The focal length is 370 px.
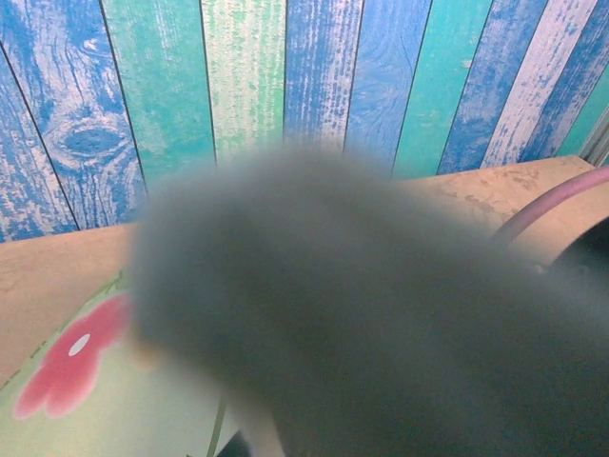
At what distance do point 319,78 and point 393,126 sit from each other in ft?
0.49

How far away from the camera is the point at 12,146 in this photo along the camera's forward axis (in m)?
0.41

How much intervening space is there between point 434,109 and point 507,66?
0.13m

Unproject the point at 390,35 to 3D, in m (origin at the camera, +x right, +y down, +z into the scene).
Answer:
(0.109, -0.249, 0.476)

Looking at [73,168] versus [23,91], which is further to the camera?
[73,168]

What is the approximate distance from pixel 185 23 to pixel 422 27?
0.30 meters

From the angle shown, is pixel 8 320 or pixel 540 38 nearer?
pixel 8 320

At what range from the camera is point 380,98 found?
1.730 feet

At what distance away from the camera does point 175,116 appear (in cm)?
45.1

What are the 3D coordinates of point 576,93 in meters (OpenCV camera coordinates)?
(0.477, -0.239, 0.649)

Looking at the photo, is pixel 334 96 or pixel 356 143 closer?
pixel 334 96

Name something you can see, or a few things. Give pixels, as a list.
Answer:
- blurred grey mass (381,314)
- purple cable (552,199)

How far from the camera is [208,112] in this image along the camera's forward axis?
0.46 metres

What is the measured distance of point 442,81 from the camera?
544 millimetres

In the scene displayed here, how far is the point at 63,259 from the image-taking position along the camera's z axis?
440 mm

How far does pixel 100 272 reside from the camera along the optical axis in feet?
1.41

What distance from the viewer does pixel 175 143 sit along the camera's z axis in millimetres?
471

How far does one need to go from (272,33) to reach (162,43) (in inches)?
4.85
